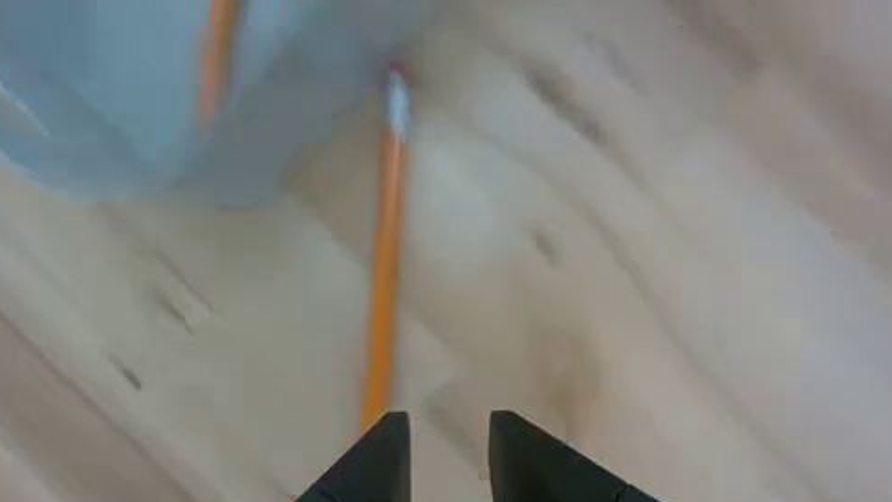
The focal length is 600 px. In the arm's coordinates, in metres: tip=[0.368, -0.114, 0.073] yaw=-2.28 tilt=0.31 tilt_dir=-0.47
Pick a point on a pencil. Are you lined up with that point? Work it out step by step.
Pencil: pixel (381, 272)
Where the gripper would land: (446, 372)
Offset right in the picture ~ -0.021 m
Offset up in the picture ~ 0.032 m
Picture right, in the arm's axes = (cos(yaw), sin(yaw)) = (cos(-2.28), sin(-2.28)) = (-0.651, -0.759)
Picture up, in the arm's axes = (-sin(yaw), cos(yaw)) = (0.759, -0.651)
Move = offset right * picture right + offset up * picture up = -0.021 * (-0.651, -0.759) + 0.032 * (0.759, -0.651) = (0.038, -0.005) m
Target = tip + move = (0.368, -0.114) + (0.038, -0.005) = (0.406, -0.119) m
Length of the move = sqrt(0.038**2 + (-0.005)**2) = 0.038 m
Lined up (within 0.02 m)? 0.038 >= 0.02, so no
